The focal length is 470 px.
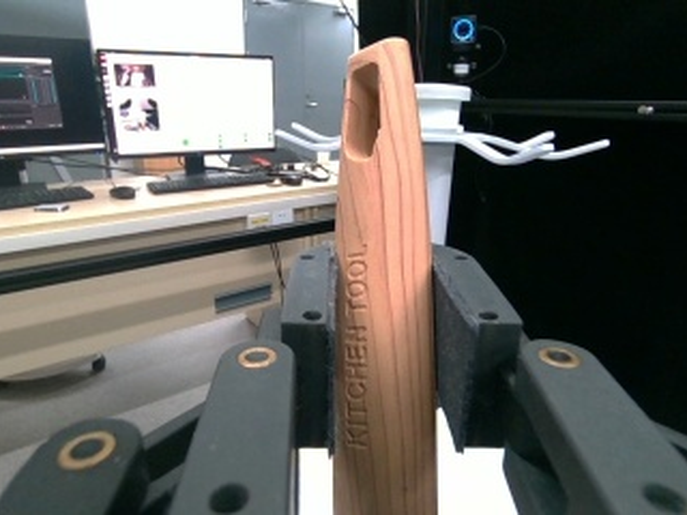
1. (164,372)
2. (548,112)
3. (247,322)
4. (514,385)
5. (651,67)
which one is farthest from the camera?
(247,322)

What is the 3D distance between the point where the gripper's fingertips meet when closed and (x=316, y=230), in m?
1.23

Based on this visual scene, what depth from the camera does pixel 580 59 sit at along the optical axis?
3.658ft

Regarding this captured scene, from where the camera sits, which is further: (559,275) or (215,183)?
(215,183)

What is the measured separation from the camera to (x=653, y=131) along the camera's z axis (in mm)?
1015

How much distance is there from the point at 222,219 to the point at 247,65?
0.67 metres

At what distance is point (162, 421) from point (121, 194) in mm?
785

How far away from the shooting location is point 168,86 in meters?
1.63

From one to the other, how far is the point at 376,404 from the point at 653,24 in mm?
1221

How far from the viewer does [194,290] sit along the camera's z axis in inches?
60.32

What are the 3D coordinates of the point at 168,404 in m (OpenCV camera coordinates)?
(-0.637, 0.535, 1.673)

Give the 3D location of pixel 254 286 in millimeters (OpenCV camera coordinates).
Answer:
(-320, 104, 1663)

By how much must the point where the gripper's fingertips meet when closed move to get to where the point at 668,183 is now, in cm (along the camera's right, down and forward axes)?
(69.2, -16.7, 89.9)

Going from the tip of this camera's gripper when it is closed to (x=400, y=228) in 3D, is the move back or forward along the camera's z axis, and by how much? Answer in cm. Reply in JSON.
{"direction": "back", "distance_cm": 2.4}

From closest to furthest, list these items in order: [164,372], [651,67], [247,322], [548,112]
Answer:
[651,67] → [548,112] → [164,372] → [247,322]

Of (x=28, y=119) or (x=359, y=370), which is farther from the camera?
(x=28, y=119)

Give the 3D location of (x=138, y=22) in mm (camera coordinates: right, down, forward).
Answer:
(-1377, -1577, 3069)

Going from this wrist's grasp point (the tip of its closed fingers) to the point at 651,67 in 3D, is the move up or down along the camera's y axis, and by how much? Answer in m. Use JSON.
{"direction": "up", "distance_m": 0.411}

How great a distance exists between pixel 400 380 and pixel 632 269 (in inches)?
47.87

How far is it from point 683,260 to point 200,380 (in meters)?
1.60

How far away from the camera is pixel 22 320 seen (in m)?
1.26

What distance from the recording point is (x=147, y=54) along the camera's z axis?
155.8 cm

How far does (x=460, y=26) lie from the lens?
1.34 meters

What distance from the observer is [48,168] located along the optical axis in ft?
5.90

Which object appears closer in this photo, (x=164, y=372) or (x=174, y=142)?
(x=174, y=142)

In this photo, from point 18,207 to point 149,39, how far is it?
2287mm

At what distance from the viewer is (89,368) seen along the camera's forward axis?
6.098ft
